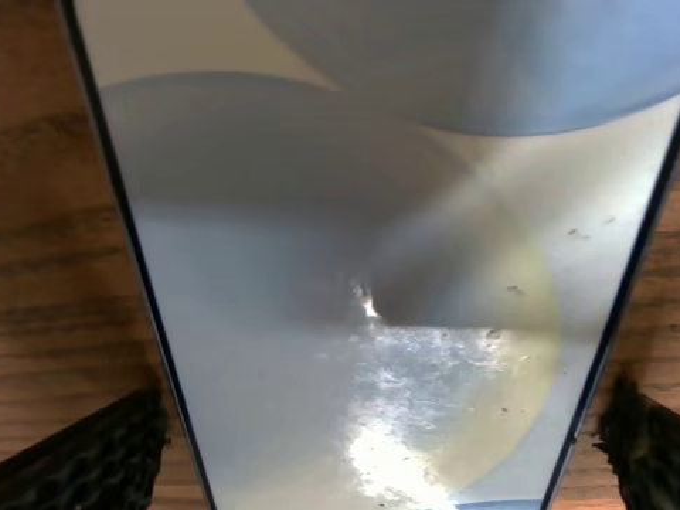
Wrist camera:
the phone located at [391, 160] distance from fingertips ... 0.06m
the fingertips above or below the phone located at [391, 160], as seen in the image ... below
